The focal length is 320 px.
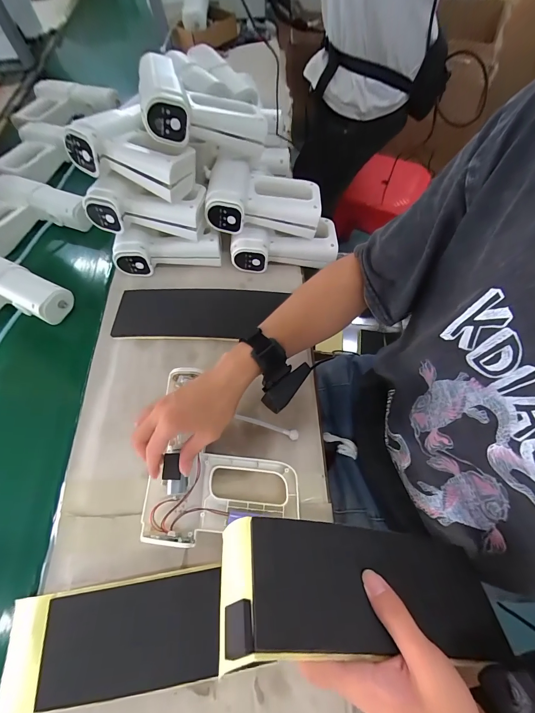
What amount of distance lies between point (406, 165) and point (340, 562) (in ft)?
3.97

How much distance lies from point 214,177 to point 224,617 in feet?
1.79

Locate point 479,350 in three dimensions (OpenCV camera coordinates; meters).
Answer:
(0.180, -0.005, 0.271)

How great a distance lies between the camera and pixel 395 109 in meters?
0.74

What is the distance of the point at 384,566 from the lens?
0.907 ft

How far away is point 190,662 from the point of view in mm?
321

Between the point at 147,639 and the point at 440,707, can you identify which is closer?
the point at 440,707

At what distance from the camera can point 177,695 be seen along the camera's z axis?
0.32 metres

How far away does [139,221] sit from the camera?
0.51 metres

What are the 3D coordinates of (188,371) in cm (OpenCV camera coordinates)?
(-10.9, 2.1, 43.9)

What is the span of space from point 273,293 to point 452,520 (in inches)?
15.66

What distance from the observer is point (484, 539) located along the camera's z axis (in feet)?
1.08

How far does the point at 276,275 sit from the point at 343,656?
19.69 inches

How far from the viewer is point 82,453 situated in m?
0.43

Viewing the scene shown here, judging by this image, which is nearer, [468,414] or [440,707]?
[440,707]

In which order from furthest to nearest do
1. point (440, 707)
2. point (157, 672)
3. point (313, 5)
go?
point (313, 5), point (157, 672), point (440, 707)

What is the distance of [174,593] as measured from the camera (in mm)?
349

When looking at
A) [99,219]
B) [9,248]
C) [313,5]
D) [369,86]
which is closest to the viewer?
[99,219]

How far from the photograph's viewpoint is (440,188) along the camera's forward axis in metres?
0.30

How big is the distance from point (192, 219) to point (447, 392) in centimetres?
42.7

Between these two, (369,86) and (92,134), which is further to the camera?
(369,86)

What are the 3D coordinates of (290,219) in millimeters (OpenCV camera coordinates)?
(37, -220, 512)

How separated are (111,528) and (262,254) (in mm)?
447
